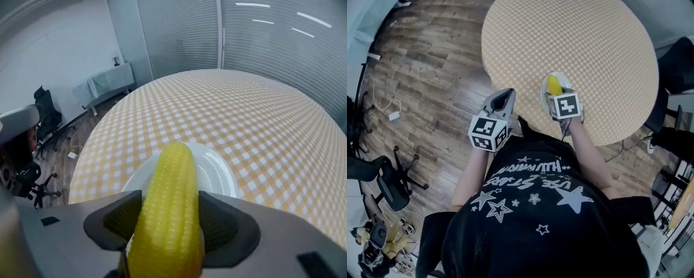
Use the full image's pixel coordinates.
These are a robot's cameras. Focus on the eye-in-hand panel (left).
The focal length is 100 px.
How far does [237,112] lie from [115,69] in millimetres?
2274

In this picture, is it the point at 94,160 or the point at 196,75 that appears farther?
the point at 196,75

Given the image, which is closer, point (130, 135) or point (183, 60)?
point (130, 135)

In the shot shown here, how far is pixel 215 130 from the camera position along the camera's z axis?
0.18 metres

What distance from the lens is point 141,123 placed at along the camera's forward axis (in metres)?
0.21

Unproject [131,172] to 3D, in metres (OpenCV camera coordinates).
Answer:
(-0.059, 0.047, 0.136)

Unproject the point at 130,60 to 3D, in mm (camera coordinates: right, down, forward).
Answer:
(-817, -1535, 1635)

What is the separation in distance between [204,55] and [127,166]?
3.473 ft

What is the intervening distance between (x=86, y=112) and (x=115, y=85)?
3.336ft

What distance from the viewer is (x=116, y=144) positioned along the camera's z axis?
177mm

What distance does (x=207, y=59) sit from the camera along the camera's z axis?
0.76m

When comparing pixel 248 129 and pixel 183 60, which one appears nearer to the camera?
pixel 248 129

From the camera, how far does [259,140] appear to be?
15.0 cm

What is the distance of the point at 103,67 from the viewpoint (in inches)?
68.33

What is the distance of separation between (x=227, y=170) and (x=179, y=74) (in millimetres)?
520

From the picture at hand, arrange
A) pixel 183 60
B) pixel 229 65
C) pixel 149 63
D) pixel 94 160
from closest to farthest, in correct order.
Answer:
pixel 94 160
pixel 229 65
pixel 183 60
pixel 149 63

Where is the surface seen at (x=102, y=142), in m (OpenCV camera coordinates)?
(-0.149, 0.006, 0.188)

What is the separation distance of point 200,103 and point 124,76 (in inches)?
87.20

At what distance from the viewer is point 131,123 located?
0.22 m

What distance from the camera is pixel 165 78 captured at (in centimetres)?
45.0

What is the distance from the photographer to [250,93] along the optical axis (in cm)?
28.0

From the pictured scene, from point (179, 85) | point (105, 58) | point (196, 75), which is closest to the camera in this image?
point (179, 85)

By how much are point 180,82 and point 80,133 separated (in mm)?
2066
